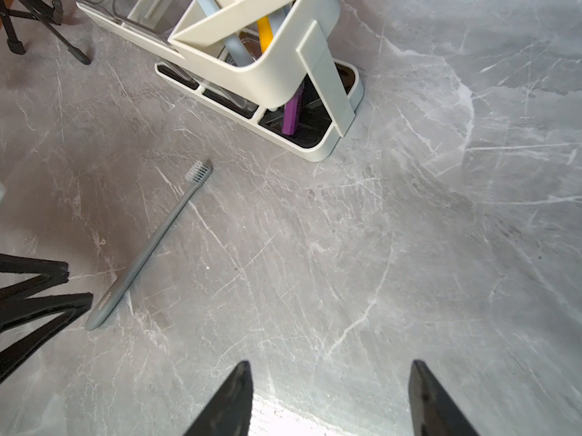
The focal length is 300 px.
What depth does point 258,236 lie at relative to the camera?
266 millimetres

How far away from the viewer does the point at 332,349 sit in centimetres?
22.0

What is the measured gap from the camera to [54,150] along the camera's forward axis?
1.356 ft

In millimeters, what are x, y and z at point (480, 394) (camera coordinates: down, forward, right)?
(102, 176, 118)

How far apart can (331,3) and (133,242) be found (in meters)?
0.274

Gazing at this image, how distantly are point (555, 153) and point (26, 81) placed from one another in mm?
649

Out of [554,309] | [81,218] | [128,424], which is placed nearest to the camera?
[554,309]

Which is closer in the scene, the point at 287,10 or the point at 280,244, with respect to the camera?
the point at 287,10

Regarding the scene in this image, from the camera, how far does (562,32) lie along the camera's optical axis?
0.194 metres

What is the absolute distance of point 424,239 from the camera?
208 mm

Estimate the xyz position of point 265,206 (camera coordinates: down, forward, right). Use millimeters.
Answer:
(-10, 269, -20)

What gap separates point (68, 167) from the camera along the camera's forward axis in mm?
394

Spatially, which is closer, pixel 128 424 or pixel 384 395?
pixel 384 395

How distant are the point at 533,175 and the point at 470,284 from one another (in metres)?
0.083

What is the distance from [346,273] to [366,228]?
0.036m

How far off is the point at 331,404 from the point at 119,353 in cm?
20.3

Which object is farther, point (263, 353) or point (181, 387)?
point (181, 387)

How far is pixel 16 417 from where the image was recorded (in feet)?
1.106

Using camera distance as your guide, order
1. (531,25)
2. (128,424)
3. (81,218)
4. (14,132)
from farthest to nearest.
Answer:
(14,132)
(81,218)
(128,424)
(531,25)

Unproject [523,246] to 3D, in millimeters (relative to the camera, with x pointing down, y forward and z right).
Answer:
(17, 180, 154)

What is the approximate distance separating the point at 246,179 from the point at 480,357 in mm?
224

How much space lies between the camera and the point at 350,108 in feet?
0.777

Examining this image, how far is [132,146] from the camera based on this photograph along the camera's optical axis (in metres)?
0.357
